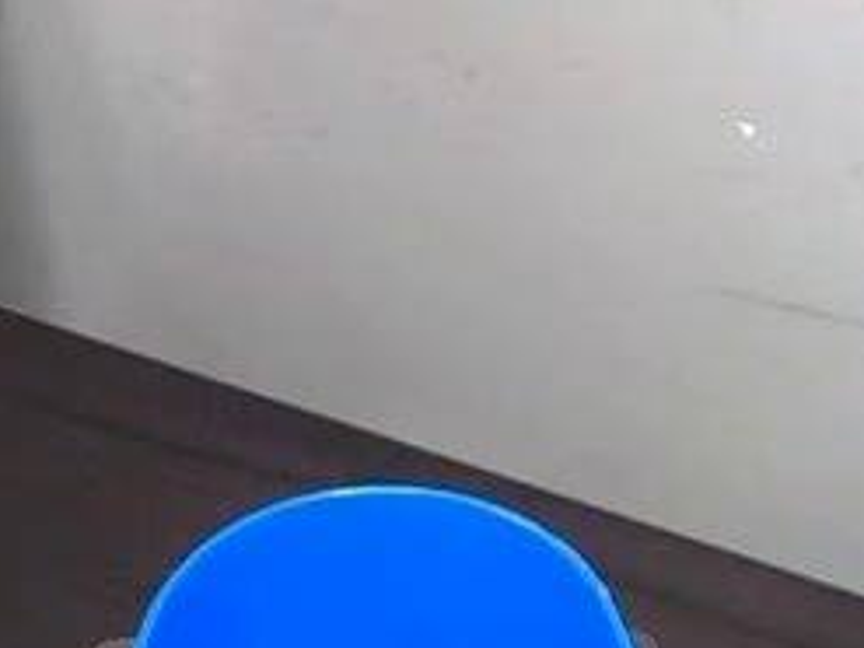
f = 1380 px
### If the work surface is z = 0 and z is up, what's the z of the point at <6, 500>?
0.000 m

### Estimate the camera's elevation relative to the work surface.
0.301 m

